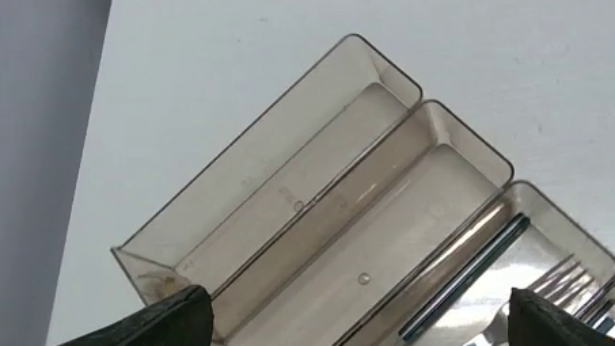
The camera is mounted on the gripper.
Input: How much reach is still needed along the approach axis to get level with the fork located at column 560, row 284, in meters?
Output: approximately 0.113 m
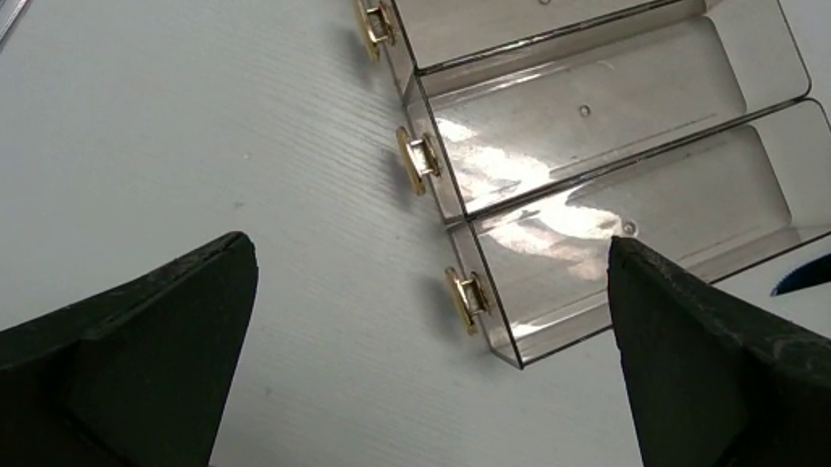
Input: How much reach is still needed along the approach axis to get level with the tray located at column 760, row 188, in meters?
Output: approximately 0.181 m
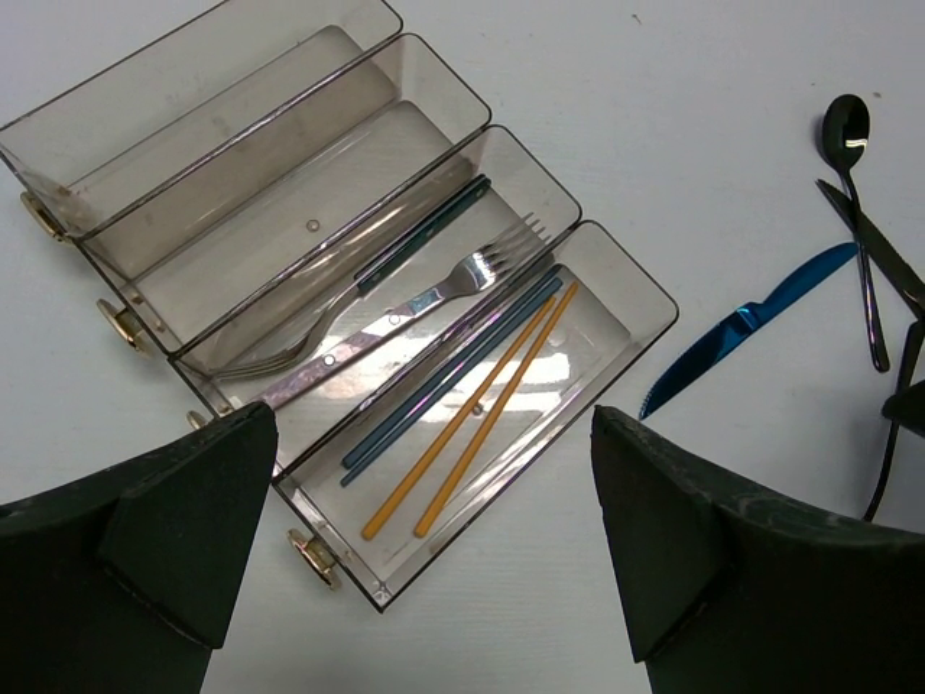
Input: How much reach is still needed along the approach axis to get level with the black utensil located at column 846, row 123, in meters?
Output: approximately 0.317 m
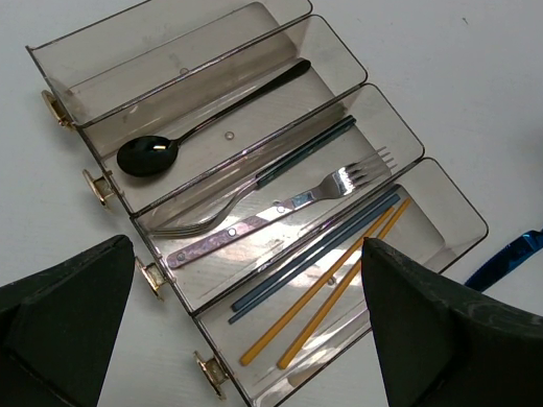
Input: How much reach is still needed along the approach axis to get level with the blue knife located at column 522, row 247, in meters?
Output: approximately 0.126 m
